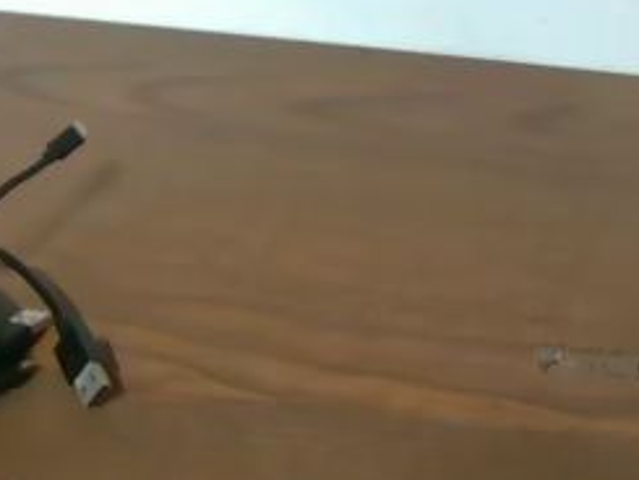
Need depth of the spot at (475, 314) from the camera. 35.4 cm
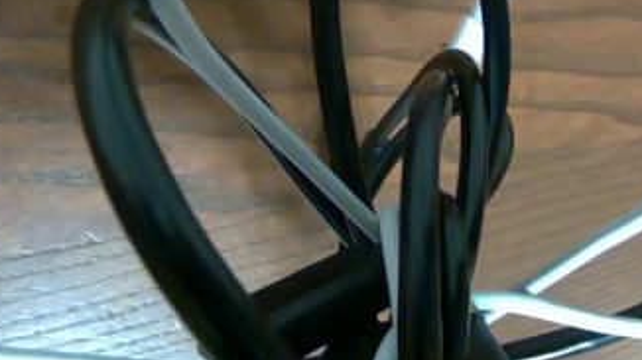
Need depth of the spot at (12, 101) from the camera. 16.8 cm
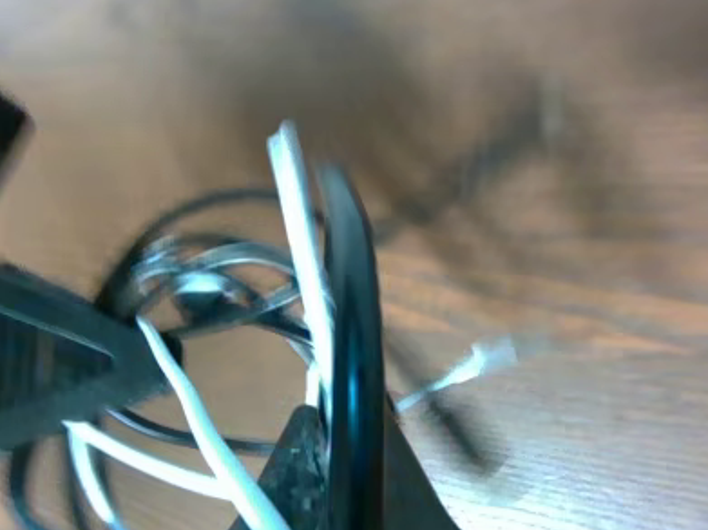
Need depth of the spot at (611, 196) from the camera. 29.2 cm
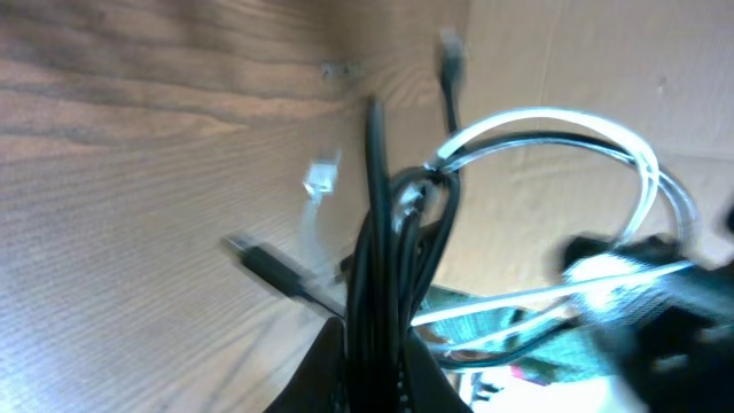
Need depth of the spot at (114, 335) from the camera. 21.3 cm
